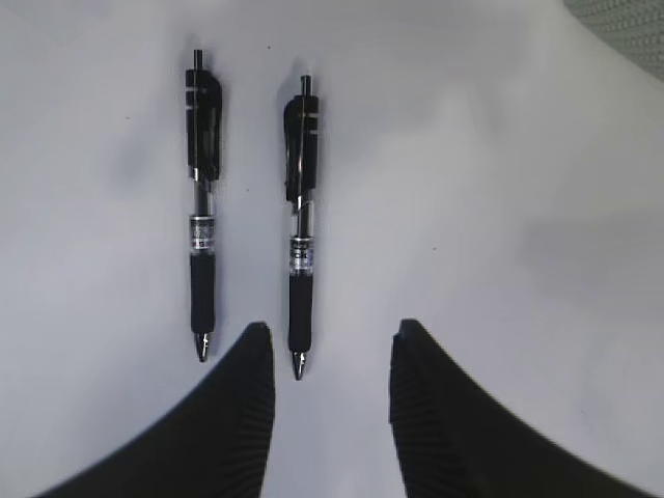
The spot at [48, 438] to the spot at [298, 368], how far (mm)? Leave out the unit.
137
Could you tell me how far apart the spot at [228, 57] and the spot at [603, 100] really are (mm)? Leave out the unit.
178
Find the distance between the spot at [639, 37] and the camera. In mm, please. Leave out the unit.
203
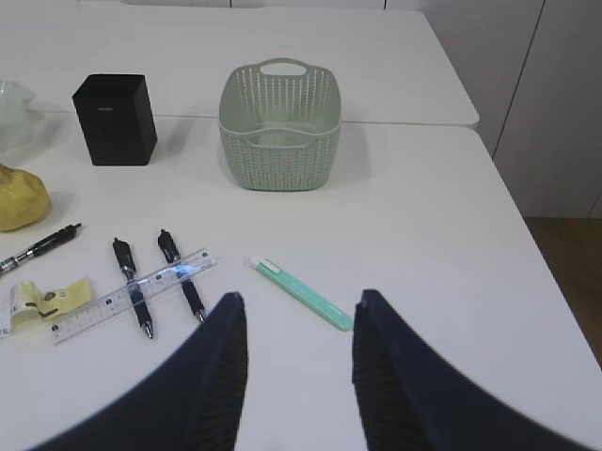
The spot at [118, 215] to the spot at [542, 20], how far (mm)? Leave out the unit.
1192
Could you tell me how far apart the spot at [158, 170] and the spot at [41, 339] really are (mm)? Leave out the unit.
275
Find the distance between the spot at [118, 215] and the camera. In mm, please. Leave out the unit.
559
